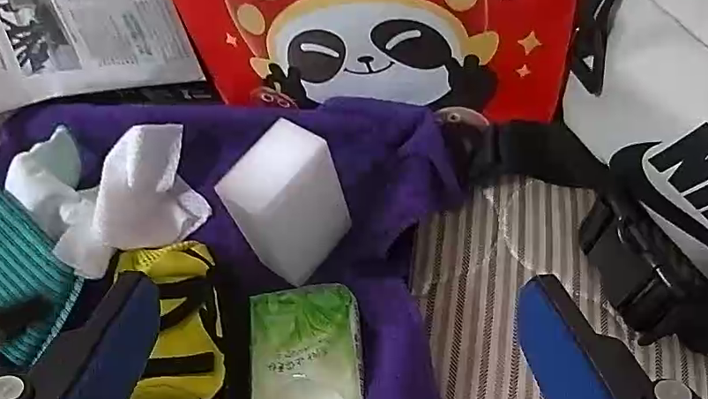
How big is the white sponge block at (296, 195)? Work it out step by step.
Actual size ≈ 5.7 cm
Opposite edges: (249, 244), (333, 159)
Apparent size = √((333 - 249)² + (244 - 159)²) = 120 px
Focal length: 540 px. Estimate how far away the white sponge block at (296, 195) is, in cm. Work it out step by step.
Distance = focal length × actual size / apparent size = 540 × 5.7 / 120 = 25.6 cm
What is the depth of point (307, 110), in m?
0.33
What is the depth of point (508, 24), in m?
0.26
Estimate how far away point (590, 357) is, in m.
0.08
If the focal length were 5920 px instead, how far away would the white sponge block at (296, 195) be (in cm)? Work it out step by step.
Distance = focal length × actual size / apparent size = 5920 × 5.7 / 120 = 281.2 cm
